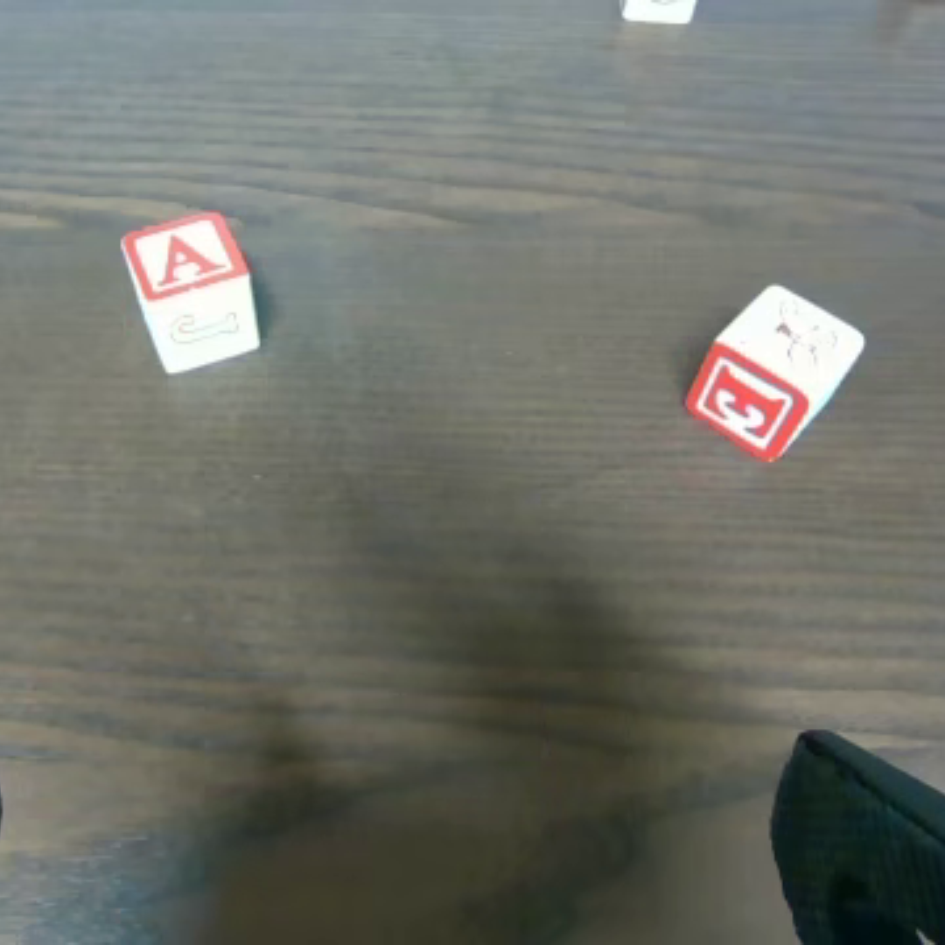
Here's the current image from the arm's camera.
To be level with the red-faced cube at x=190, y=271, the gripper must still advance 7 inches.
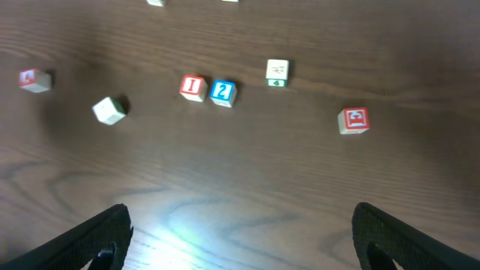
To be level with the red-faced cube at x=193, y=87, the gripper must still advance 11 inches.
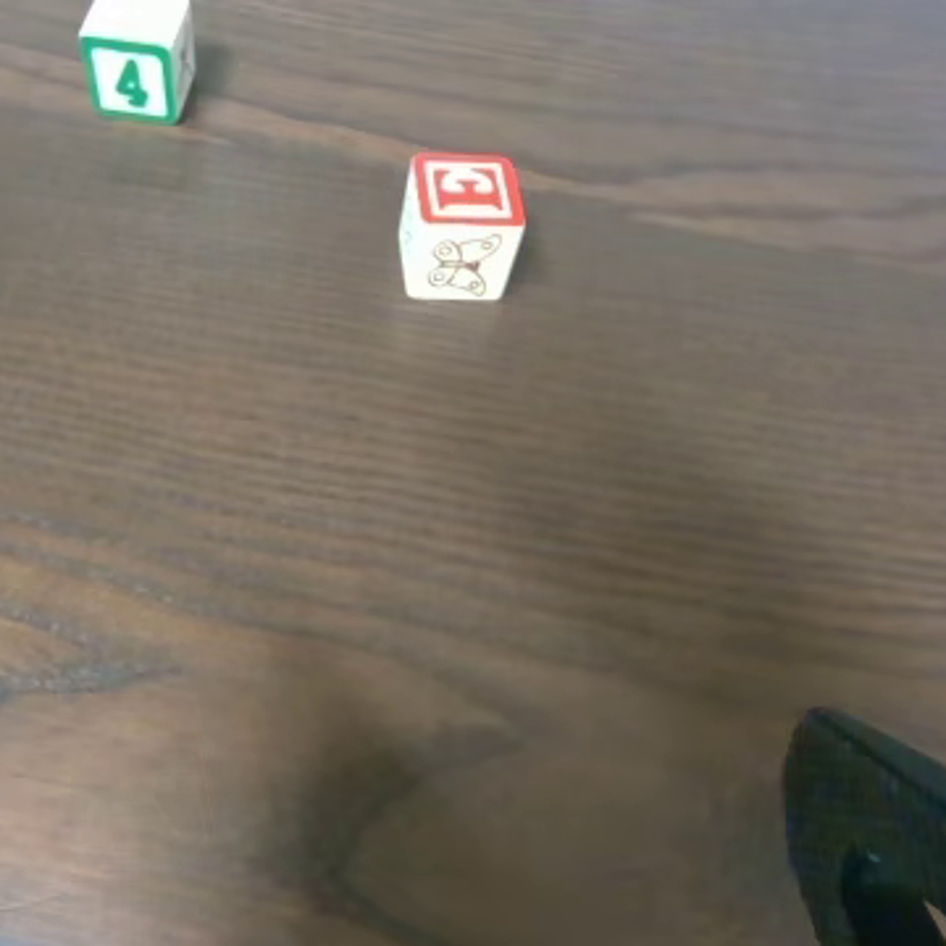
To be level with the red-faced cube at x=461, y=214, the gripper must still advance 7 inches.
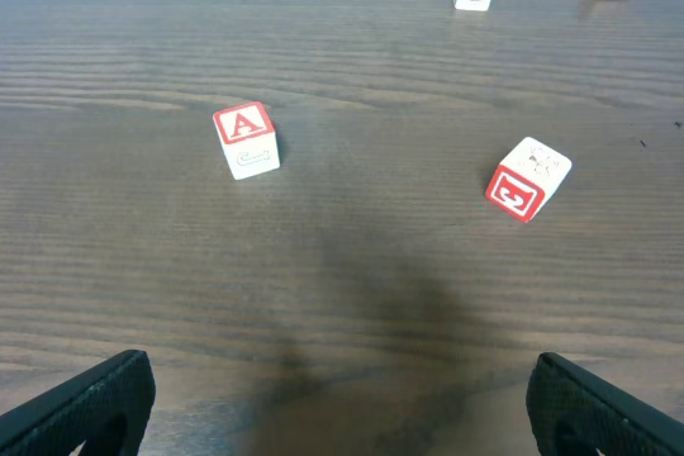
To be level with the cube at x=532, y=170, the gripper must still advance 6 inches.
